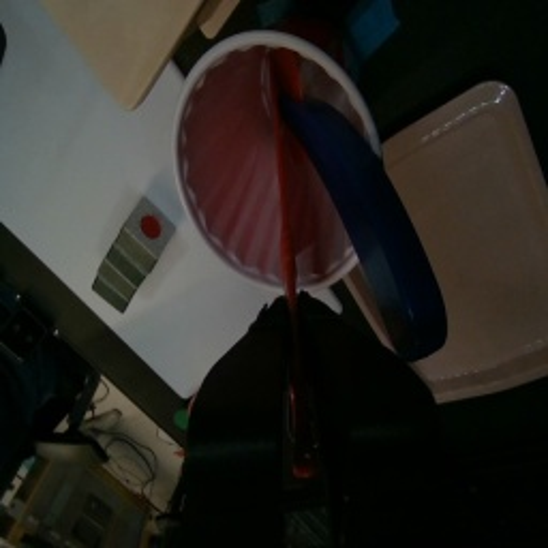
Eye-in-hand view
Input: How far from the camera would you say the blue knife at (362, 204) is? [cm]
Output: ~12.7 centimeters
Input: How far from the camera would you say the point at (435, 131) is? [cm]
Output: ~23.4 centimeters
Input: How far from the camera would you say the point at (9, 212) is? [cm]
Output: ~38.2 centimeters
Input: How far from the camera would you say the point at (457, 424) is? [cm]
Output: ~38.7 centimeters
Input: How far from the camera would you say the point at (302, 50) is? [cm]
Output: ~12.6 centimeters
